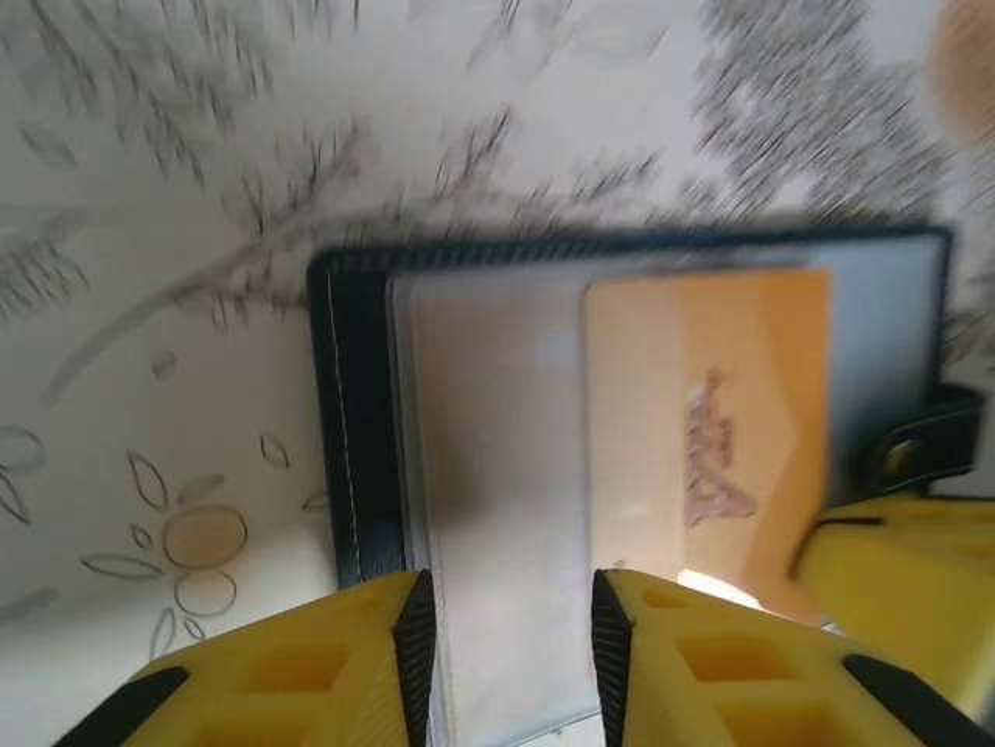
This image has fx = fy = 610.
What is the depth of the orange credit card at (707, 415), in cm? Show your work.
Physical span ≈ 6.8 cm
Endpoints: (707, 273), (707, 575)
Span in pixels = 575 − 273 = 302 px
Depth = focal length × physical span ÷ span in pixels = 610 × 6.8 ÷ 302 = 13.7 cm
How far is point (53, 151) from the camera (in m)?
0.09
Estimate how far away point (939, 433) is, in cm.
15.3
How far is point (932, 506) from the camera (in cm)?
14.3
